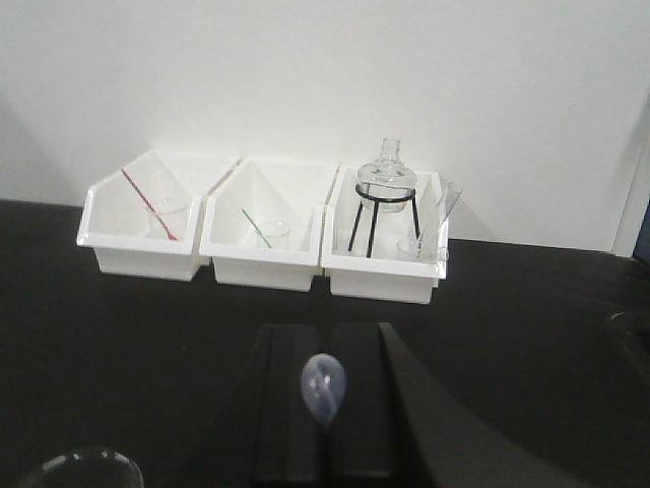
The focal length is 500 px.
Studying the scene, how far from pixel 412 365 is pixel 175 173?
2.528 feet

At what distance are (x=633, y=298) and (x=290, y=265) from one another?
1.512 feet

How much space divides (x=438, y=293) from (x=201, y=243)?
0.314m

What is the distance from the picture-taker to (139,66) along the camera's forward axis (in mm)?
767

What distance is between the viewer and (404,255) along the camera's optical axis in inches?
26.89

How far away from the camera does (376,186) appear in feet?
2.086

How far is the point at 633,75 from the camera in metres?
0.689

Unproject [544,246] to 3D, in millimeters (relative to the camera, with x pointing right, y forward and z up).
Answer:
(354, 809, -29)

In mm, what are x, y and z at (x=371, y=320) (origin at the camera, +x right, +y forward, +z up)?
(56, 605, -112)

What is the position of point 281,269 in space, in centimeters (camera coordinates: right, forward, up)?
(-5.5, 63.9, -5.3)

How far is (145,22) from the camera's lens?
2.424 feet

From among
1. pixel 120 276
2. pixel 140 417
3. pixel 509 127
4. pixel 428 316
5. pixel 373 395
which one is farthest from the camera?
pixel 509 127

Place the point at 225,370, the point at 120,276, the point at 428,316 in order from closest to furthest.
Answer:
the point at 225,370
the point at 428,316
the point at 120,276

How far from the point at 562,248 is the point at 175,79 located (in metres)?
0.661

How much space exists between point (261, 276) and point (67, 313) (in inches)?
9.11

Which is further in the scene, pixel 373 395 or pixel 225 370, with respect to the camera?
pixel 225 370

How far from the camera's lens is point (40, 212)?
0.851m

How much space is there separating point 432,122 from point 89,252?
1.768ft

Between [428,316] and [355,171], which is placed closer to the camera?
[428,316]

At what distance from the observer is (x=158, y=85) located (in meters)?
0.775

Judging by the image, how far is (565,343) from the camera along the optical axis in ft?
1.896

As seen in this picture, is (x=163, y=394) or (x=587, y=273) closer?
(x=163, y=394)

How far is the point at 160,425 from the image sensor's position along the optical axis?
0.449 m
